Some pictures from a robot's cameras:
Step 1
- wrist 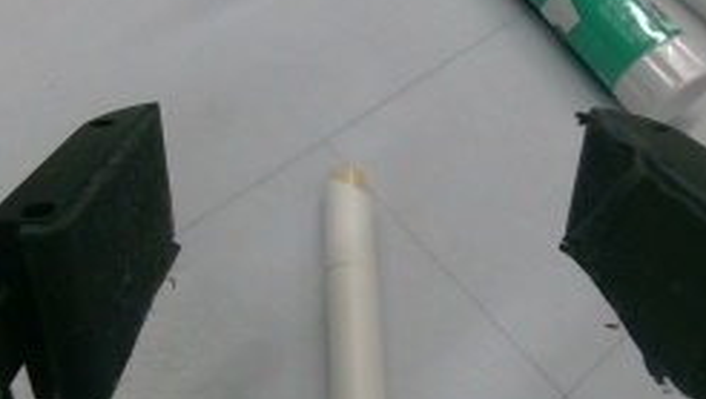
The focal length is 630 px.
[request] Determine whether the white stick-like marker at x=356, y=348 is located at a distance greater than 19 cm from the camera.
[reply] No
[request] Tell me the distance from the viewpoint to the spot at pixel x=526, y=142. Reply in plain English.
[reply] The depth of the spot at pixel x=526, y=142 is 18.7 cm.
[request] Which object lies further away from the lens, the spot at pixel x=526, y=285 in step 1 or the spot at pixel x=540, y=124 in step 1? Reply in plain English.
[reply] Comparing how far the spot at pixel x=526, y=285 in step 1 and the spot at pixel x=540, y=124 in step 1 are from the camera, the farther is the spot at pixel x=540, y=124 in step 1.
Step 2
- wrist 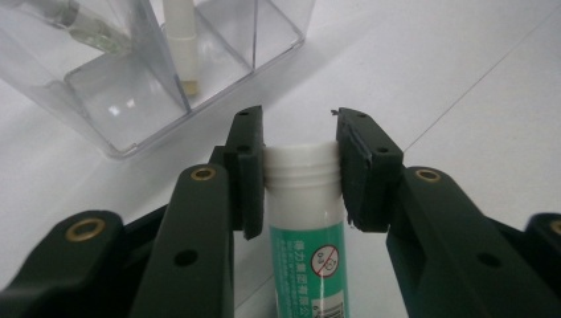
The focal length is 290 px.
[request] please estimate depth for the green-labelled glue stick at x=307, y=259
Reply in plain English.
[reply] In this image, the depth of the green-labelled glue stick at x=307, y=259 is roughly 9.7 cm.
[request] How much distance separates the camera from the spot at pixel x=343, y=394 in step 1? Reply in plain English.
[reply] Along the camera's viewing axis, the spot at pixel x=343, y=394 in step 1 is 14.0 cm out.
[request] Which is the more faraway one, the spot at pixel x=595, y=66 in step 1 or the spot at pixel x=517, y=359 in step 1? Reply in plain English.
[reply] Measured from the camera, the farther of the spot at pixel x=595, y=66 in step 1 and the spot at pixel x=517, y=359 in step 1 is the spot at pixel x=595, y=66 in step 1.
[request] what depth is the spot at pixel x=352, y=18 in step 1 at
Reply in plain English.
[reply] The estimated depth of the spot at pixel x=352, y=18 in step 1 from the camera is 20.5 cm.
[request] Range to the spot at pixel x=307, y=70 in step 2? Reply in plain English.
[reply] Along the camera's viewing axis, the spot at pixel x=307, y=70 in step 2 is 16.4 cm out.
